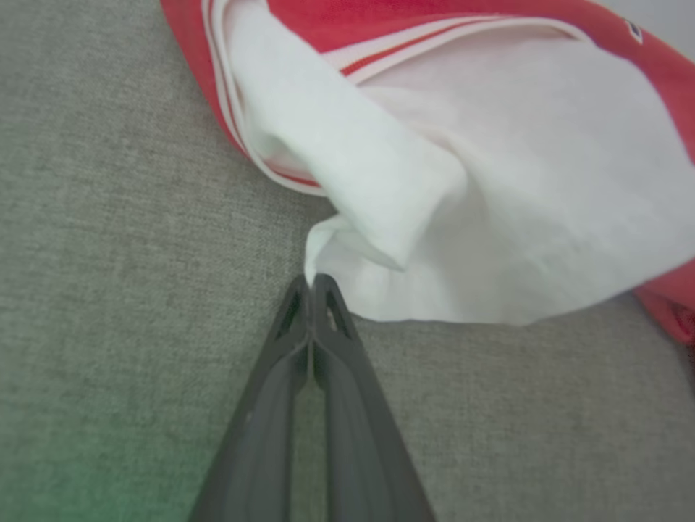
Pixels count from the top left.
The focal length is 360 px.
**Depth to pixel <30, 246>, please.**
8.0 centimetres.

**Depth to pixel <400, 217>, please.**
8.3 centimetres.

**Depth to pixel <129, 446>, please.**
7.4 centimetres.

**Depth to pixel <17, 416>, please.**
6.8 centimetres.

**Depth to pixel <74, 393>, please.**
7.3 centimetres.

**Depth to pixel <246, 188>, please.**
10.7 centimetres.

